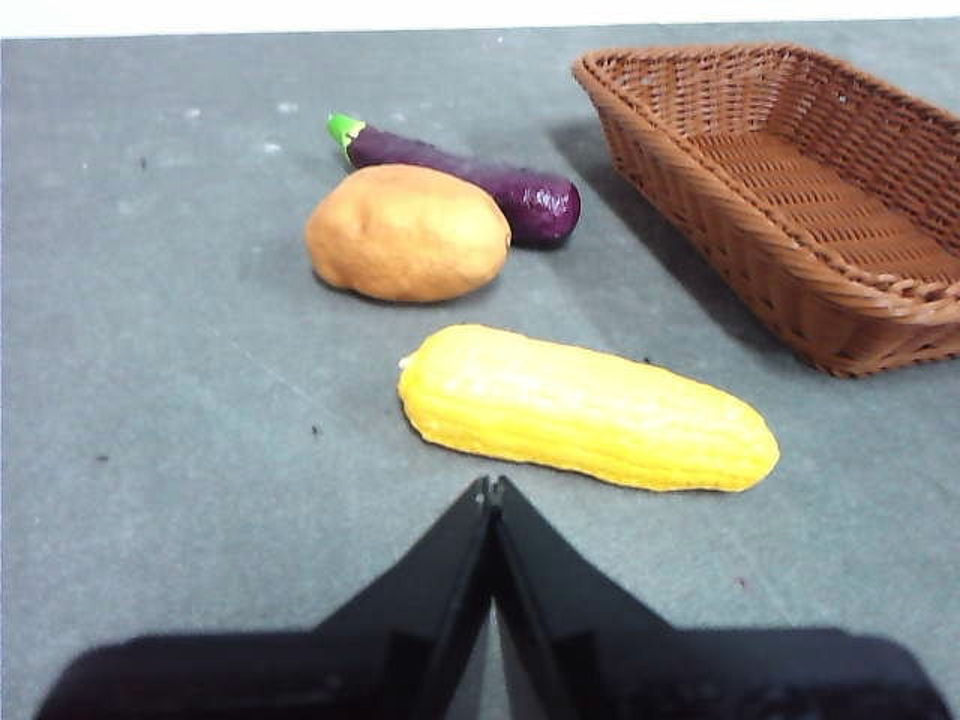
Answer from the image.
Width of the bumpy yellow corn cob greater than 2.9 inches? Nope
Find the real distance, not the image one, between the brown-orange oval potato at 408,233 and the basket at 804,173. Give it in inches. No need to be exact. Say it as you would aloud. Twelve inches
How much length does the brown-orange oval potato have in inches? No need to be exact. Say it as you would aloud. Four inches
Tell me the actual length of the bumpy yellow corn cob. Give it in inches. No need to be exact. Say it as you would aloud. Five inches
Is it the basket or the brown-orange oval potato that's closer to the camera? The brown-orange oval potato
Give me the range from the camera to the bumpy yellow corn cob. Give it in inches. No need to be exact. Say it as you would aloud. Nine inches
